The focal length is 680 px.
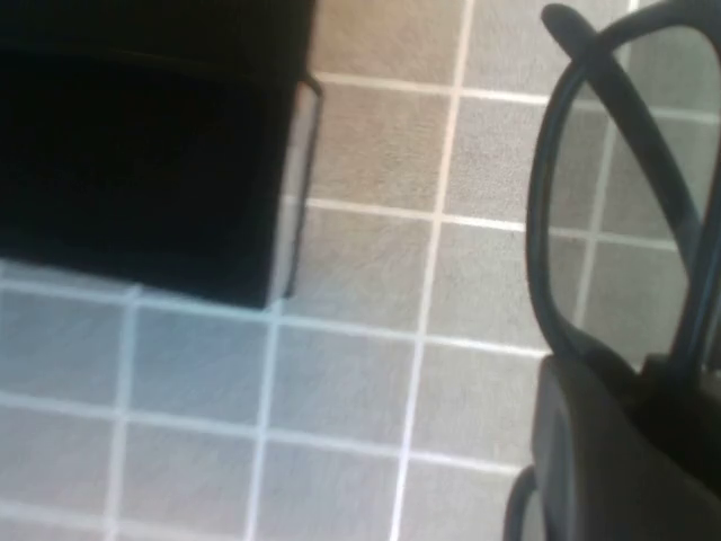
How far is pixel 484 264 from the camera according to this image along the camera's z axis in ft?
0.71

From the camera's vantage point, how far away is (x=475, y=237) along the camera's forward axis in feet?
0.71

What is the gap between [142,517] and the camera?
9.15 inches

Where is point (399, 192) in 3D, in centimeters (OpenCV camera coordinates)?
(1.5, -2.8, 21.6)

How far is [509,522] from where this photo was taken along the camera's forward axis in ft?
0.73

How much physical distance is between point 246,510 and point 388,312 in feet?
0.27

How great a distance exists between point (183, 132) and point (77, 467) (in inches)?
4.81

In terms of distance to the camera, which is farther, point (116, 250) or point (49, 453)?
point (49, 453)

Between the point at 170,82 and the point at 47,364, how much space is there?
10.7 centimetres

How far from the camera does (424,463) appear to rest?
224 millimetres

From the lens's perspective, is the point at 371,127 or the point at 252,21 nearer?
the point at 252,21

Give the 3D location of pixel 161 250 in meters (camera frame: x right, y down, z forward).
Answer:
(-0.053, -0.008, 0.190)

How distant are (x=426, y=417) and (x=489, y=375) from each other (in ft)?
0.08

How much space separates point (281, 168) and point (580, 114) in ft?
0.31

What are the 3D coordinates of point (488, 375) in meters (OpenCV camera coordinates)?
(0.044, 0.032, 0.219)

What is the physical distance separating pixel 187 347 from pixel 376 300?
2.56 inches

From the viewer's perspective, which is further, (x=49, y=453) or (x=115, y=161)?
(x=49, y=453)

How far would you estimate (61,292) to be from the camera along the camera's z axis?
0.23 meters

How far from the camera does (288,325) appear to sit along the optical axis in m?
0.22

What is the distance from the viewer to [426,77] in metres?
0.21

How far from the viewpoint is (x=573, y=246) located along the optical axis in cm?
21.4
